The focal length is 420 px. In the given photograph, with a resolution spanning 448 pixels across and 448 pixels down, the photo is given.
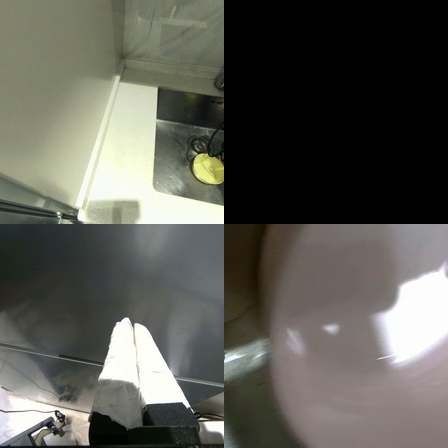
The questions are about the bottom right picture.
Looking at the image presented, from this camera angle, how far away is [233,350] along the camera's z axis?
168 millimetres

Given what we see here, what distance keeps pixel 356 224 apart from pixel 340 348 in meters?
0.054

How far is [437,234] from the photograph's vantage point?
0.174 m

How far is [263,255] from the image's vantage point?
0.148 metres

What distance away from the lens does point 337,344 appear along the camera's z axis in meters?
0.183

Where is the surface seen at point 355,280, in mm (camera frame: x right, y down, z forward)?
(8, -23, 171)

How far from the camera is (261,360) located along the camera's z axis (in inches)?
6.85

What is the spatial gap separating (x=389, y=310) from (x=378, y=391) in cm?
4.0

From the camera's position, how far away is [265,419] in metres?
0.188

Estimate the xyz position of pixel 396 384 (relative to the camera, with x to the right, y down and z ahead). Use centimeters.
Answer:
(2.9, 2.3, 20.2)

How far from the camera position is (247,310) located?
158 mm

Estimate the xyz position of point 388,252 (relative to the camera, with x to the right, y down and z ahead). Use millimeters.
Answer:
(21, -34, 170)

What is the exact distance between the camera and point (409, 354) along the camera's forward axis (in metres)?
0.202

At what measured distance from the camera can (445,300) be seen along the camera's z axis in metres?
0.194
